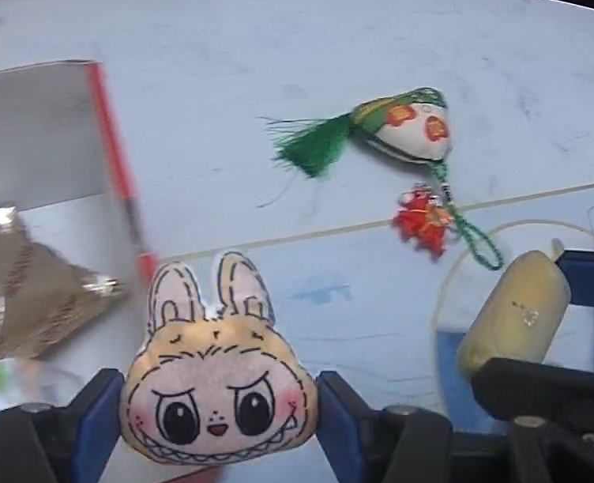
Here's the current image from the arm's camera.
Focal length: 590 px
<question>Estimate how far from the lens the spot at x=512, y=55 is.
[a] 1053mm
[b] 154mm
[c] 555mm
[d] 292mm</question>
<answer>c</answer>
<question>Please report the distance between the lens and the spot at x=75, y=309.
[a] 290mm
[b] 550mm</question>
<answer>a</answer>
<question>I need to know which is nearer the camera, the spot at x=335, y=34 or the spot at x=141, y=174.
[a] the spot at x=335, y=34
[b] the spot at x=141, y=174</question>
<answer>b</answer>
